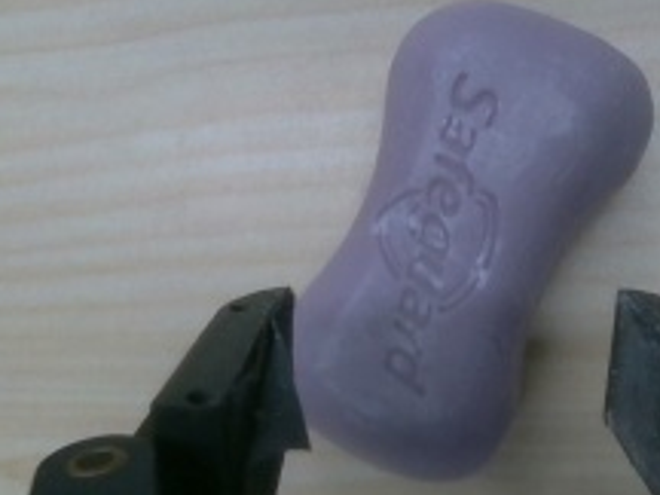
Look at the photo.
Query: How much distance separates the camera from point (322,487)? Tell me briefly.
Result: From where the picture was taken, point (322,487) is about 16.9 centimetres away.
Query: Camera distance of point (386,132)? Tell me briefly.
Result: Relative to the camera, point (386,132) sits at a depth of 14.2 centimetres.
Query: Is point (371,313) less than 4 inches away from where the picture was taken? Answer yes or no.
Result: No
